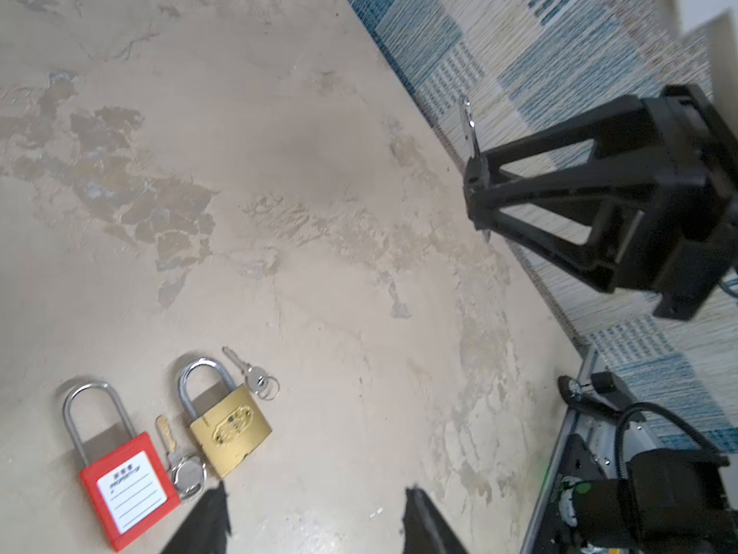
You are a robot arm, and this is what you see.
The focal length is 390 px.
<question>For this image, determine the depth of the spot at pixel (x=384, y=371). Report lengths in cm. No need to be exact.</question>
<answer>39 centimetres, roughly.</answer>
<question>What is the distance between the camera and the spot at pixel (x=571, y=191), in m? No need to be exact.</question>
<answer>Roughly 0.19 metres from the viewpoint.</answer>
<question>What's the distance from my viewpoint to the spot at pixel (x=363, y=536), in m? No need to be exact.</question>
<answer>That's 0.30 metres.</answer>
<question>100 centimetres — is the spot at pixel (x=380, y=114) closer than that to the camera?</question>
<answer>Yes</answer>
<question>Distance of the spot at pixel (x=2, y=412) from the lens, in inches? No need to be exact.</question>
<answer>Maybe 7 inches.</answer>
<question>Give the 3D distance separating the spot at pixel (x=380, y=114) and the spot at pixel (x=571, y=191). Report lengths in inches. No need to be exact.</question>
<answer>Close to 18 inches.</answer>
